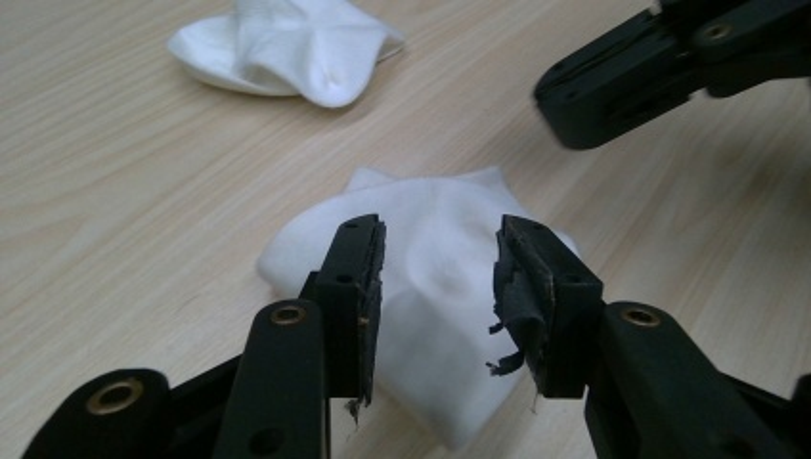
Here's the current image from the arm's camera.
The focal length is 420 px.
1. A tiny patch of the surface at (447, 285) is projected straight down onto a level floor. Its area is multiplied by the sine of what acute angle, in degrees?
81 deg
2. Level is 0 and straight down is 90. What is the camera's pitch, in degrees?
57 deg
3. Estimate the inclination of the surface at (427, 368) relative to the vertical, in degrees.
78 deg
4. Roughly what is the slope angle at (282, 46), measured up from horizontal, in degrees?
19 deg
